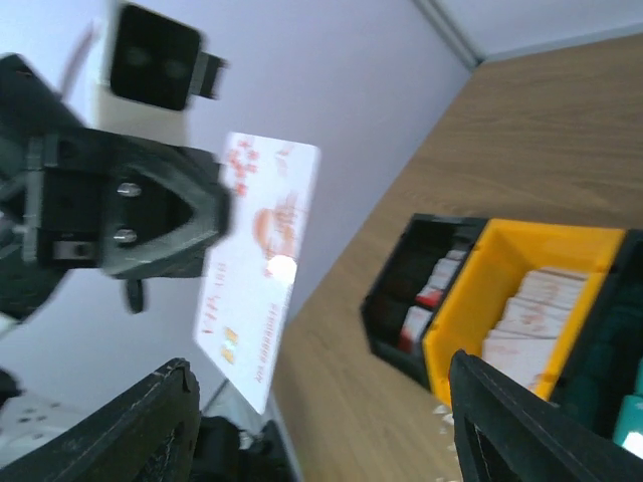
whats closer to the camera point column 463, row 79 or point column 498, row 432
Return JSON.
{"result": "point column 498, row 432"}

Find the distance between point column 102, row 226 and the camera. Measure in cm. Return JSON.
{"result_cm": 19.0}

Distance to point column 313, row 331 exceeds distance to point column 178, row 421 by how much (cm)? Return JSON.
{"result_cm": 59.3}

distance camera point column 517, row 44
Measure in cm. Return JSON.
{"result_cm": 65.7}

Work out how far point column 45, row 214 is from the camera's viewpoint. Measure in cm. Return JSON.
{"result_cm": 17.3}

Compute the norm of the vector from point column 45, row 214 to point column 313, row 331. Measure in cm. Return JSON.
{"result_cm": 54.0}

